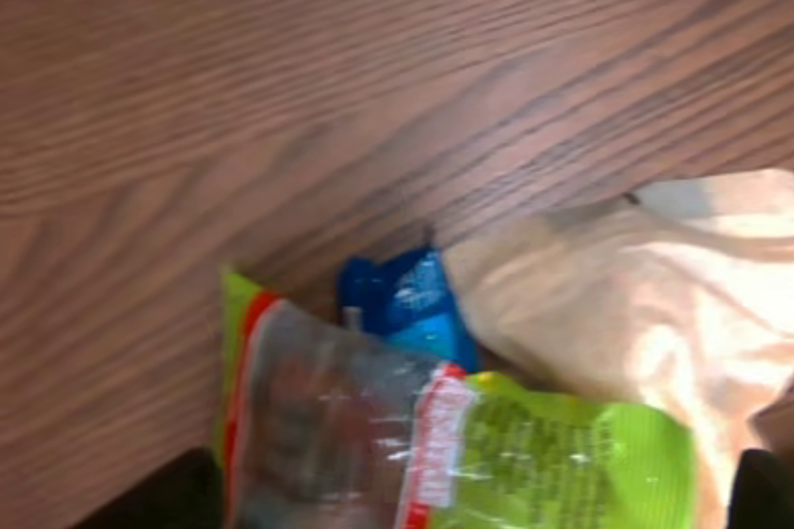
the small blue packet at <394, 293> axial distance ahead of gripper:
128 millimetres.
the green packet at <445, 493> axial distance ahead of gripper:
84 millimetres.
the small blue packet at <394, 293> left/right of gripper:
Left.
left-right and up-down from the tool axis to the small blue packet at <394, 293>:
Left: 24 millimetres / down: 41 millimetres.
